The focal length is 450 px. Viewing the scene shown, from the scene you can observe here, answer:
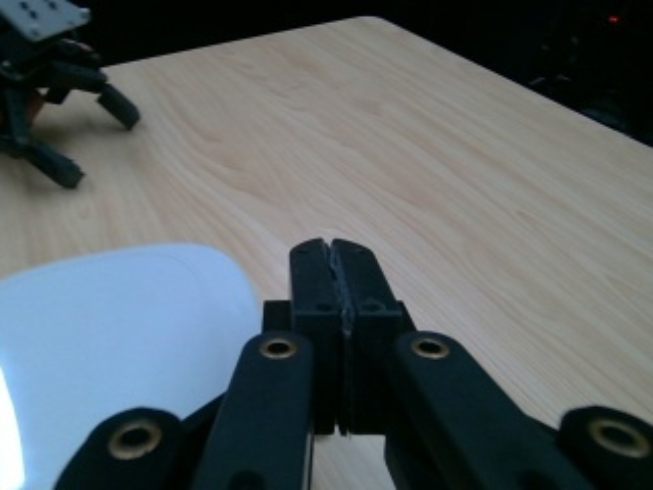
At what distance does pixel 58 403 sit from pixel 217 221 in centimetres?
15.8

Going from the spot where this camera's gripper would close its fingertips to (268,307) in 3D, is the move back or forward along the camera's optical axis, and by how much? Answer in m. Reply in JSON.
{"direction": "back", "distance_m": 0.019}

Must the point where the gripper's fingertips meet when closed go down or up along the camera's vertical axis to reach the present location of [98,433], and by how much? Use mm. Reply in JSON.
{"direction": "down", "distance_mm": 17}

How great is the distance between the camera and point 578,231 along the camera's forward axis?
34.5 centimetres

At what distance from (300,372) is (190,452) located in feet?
0.06

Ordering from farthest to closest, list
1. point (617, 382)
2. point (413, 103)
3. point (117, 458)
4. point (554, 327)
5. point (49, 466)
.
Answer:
point (413, 103)
point (554, 327)
point (617, 382)
point (49, 466)
point (117, 458)

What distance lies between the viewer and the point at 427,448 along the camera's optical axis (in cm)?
5.8

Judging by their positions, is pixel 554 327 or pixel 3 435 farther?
pixel 554 327

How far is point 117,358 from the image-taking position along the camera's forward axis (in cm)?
24.1

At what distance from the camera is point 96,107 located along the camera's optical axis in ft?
1.44

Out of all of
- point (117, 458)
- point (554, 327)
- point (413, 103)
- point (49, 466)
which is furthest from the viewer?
point (413, 103)

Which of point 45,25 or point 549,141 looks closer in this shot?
point 45,25

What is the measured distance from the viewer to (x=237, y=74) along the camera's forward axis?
0.51m

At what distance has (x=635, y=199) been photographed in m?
0.38

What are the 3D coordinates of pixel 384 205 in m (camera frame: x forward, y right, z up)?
(0.354, 0.045, 0.031)

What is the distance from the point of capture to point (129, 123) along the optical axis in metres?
0.41

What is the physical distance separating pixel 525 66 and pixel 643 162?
1454 millimetres

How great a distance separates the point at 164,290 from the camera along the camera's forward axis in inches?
10.94

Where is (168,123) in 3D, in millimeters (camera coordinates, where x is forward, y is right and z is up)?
(425, -156, 120)

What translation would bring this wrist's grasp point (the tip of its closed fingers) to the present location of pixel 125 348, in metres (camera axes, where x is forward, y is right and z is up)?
(0.134, -0.115, -0.053)

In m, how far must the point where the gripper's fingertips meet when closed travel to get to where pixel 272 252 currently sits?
0.20

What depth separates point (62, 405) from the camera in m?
0.22

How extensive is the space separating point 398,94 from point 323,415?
0.46 meters

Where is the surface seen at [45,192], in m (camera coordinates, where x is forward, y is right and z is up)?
(0.339, -0.226, 0.042)

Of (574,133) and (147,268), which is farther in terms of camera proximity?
(574,133)

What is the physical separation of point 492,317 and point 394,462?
0.23 meters

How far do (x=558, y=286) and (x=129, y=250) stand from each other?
0.952ft
